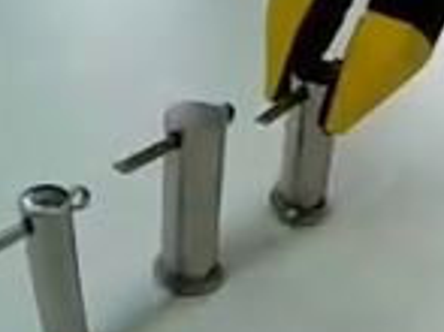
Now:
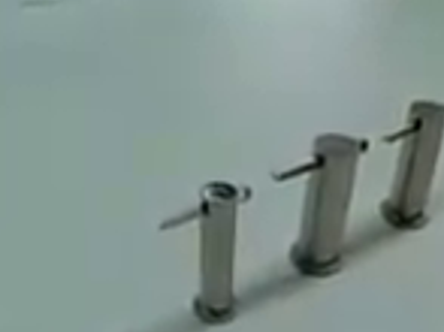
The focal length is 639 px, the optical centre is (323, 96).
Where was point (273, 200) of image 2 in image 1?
[119, 202]
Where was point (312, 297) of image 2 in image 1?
[191, 323]
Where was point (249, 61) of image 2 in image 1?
[65, 50]
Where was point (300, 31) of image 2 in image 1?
[120, 13]
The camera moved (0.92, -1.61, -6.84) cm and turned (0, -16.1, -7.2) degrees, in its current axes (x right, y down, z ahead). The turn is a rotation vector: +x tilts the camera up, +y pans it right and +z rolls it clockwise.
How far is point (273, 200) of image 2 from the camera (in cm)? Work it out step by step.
Same point in image 1: (119, 202)
Lens distortion: too large to triangulate
Depth ~ 33.4 cm
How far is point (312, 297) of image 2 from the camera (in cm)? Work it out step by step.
Same point in image 1: (191, 323)
Lens distortion: too large to triangulate
Depth ~ 27.4 cm
